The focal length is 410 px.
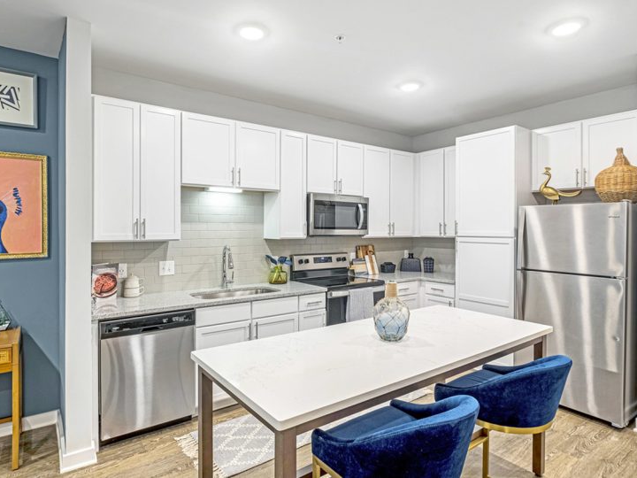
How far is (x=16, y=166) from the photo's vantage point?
284 centimetres

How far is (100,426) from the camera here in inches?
105

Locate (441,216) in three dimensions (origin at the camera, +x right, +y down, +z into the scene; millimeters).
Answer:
(1385, -254, 4660)

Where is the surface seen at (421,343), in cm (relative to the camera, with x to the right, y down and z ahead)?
(51, 52, 203)

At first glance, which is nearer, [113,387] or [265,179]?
[113,387]

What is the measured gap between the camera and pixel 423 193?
487cm

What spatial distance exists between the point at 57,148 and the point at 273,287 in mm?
2034

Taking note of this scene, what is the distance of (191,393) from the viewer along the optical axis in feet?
9.92

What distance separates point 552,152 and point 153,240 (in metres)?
3.48

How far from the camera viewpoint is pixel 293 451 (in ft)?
4.33

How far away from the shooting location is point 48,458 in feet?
8.43

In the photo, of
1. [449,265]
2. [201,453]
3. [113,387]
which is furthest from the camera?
[449,265]

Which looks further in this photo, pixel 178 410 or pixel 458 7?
pixel 178 410

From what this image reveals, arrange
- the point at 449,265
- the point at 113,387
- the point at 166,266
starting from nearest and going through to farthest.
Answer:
the point at 113,387, the point at 166,266, the point at 449,265

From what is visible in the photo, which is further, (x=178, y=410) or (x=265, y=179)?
(x=265, y=179)

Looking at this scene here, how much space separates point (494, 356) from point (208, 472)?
4.77 feet

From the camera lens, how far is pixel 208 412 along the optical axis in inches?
73.7

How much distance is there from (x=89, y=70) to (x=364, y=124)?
10.0 ft

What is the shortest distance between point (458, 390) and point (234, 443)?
63.6 inches

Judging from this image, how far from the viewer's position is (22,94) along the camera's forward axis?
2.85 meters

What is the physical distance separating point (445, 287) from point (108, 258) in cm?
317

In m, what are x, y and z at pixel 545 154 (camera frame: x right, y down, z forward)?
(2.05, -0.76, 3.72)

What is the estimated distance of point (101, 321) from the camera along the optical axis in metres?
2.62
